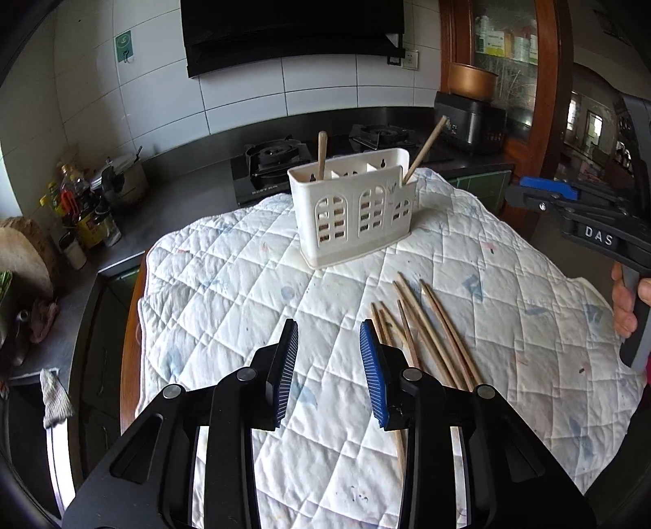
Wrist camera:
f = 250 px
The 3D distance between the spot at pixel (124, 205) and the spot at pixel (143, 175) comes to fourteen centimetres.
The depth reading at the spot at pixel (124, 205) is sixty-five centimetres.
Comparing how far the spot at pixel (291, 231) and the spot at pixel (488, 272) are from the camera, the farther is the spot at pixel (291, 231).
